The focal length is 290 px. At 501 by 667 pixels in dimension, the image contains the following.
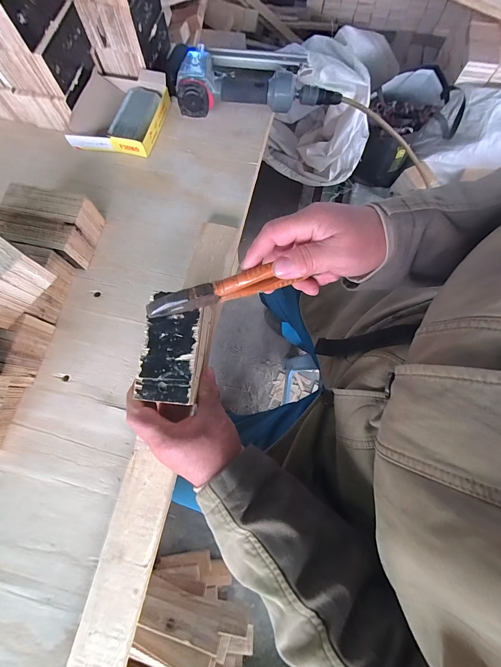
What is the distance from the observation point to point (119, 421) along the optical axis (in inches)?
15.49

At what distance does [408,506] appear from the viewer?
0.173 m

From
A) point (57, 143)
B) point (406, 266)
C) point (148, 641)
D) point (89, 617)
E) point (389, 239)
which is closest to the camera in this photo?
point (389, 239)

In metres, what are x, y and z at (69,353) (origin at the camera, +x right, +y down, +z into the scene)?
(-0.265, 0.028, 0.414)

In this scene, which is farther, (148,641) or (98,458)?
(148,641)

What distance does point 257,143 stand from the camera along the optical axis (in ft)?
1.646

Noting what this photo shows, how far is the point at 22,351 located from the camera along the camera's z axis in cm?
37.0

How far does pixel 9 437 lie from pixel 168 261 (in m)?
0.332

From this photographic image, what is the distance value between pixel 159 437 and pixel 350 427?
0.678ft

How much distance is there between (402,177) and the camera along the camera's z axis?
3.315 ft

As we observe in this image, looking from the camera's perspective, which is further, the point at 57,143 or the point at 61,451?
the point at 57,143

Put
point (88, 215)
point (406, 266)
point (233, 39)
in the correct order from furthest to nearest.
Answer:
point (233, 39) > point (88, 215) > point (406, 266)

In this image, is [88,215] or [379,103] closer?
[88,215]

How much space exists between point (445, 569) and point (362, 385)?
0.646ft

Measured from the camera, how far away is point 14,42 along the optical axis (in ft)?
1.218

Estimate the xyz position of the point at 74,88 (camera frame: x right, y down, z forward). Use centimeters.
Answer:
(-29.2, -40.7, 45.4)

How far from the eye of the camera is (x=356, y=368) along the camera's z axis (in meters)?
0.357

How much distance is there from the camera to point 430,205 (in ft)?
0.845

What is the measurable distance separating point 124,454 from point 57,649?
0.723ft

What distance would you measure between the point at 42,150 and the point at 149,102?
0.211 meters

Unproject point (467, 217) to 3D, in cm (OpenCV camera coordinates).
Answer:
(19.6, -10.6, 26.5)

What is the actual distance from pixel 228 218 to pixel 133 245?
0.523 feet

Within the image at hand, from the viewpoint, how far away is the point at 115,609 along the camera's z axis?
0.338 meters
